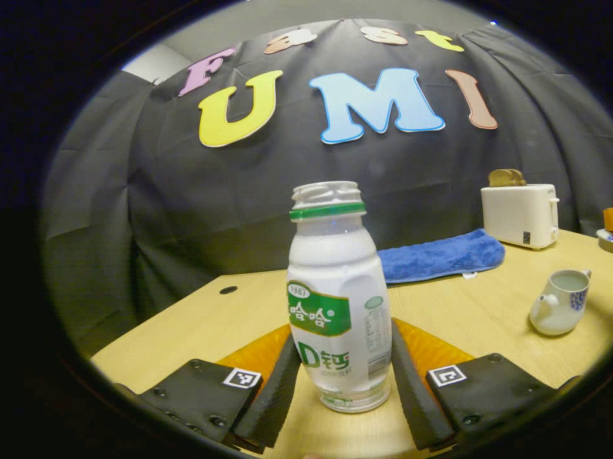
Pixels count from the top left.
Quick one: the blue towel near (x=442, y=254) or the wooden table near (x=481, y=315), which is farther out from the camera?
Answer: That's the blue towel.
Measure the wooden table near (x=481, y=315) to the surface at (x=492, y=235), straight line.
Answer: About 0.40 metres, straight-line.
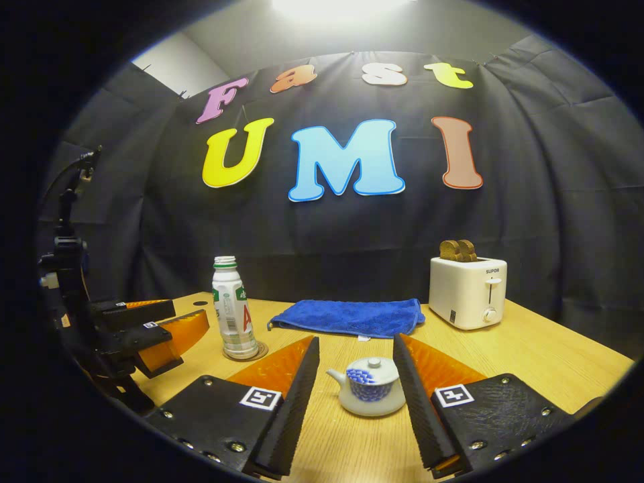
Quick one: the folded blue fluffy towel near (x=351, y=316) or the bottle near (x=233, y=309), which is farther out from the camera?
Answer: That's the folded blue fluffy towel.
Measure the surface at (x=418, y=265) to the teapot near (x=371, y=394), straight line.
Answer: About 0.53 metres, straight-line.
